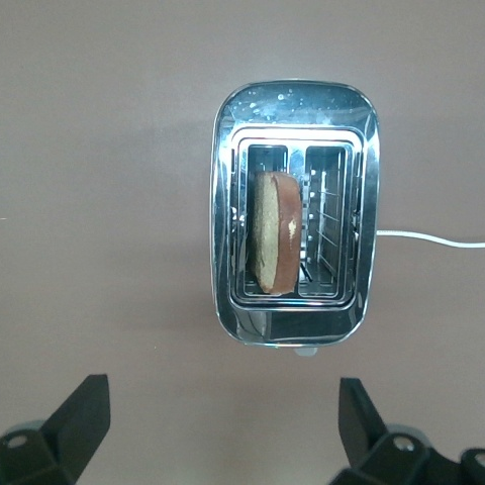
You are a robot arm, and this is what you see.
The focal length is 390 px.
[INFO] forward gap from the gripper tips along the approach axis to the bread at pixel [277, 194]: 15.7cm
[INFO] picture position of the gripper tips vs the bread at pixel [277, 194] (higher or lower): lower
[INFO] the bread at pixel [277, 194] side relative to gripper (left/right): right
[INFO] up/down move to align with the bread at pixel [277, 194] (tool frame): 8.1cm up
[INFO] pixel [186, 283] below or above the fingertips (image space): above
